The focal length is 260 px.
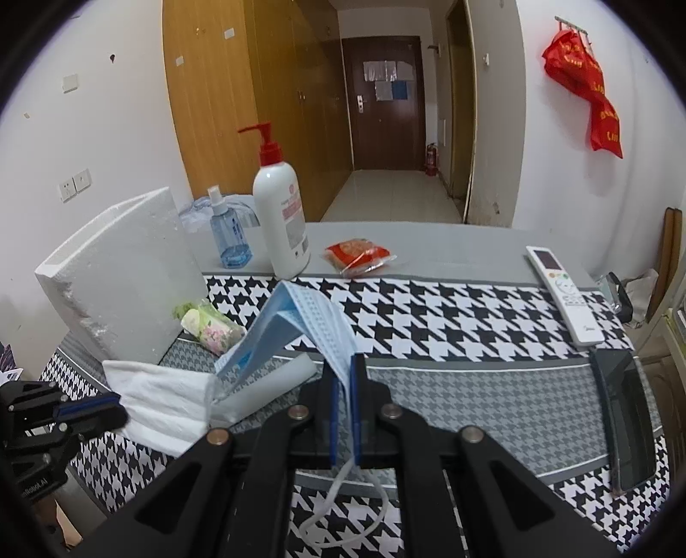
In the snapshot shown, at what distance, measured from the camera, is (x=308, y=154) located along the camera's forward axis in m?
1.83

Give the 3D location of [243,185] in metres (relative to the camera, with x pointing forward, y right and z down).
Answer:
(1.350, -0.576, -0.613)

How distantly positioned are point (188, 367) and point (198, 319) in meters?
0.05

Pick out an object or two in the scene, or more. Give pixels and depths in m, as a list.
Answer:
- table (472, 386): 0.198 m
- blue mask (309, 318): 0.111 m

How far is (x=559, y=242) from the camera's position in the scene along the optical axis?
36.5cm

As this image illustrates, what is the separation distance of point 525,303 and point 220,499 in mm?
335

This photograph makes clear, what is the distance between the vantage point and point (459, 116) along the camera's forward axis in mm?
1924

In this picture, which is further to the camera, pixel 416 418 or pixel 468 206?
pixel 468 206

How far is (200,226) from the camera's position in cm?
118.6

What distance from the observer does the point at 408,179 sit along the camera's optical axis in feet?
10.09

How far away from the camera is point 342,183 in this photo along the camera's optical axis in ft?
9.78

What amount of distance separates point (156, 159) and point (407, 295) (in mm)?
1554

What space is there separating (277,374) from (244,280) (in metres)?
0.18

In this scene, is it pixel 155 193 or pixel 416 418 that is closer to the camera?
pixel 416 418

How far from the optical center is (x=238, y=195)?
135.5 centimetres

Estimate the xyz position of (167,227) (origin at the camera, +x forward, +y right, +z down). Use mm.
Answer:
(246, -201, -74)

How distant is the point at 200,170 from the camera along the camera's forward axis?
1311mm

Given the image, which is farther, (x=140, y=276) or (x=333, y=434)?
(x=140, y=276)
